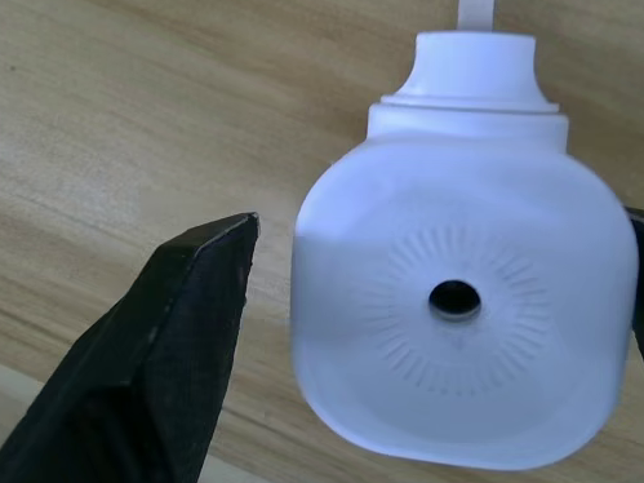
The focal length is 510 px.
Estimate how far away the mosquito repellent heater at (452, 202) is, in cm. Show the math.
Physical size ≈ 5.1 cm
Edge pixels: (313, 187), (630, 223)
Size in the image = √((630 - 313)² + (223 - 187)²) = 319 px
Depth = focal length × physical size / size in the image = 510 × 5.1 / 319 = 8.2 cm
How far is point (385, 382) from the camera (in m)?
0.08
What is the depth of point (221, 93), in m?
0.12
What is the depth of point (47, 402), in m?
0.06
